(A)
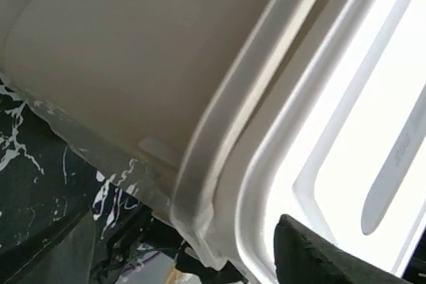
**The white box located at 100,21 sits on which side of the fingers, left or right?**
left

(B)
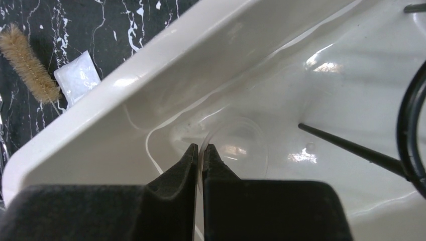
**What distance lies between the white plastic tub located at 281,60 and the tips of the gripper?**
roughly 10.9 cm

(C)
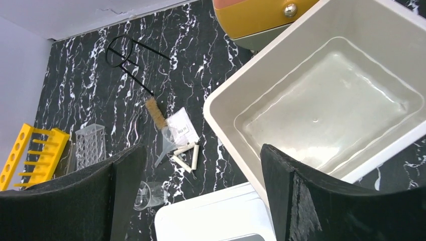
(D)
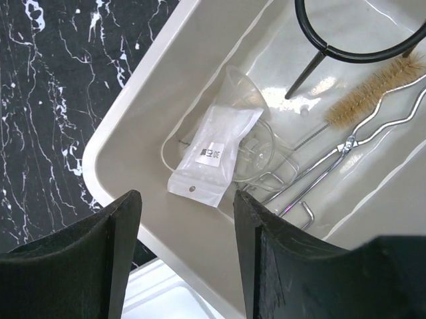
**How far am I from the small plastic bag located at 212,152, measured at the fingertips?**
roughly 10.0 cm

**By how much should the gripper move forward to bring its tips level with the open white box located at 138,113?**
roughly 8.0 cm

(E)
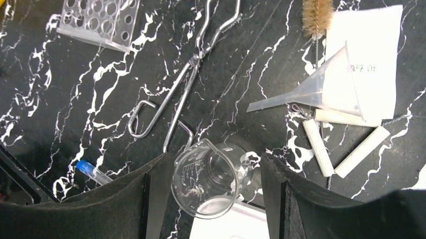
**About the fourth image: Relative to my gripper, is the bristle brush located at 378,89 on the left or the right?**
right

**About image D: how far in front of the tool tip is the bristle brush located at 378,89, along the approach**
roughly 13.9 cm

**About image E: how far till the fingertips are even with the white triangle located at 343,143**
roughly 4.4 cm

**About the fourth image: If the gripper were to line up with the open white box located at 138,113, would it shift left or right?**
left

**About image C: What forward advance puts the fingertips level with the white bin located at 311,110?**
roughly 20.0 cm

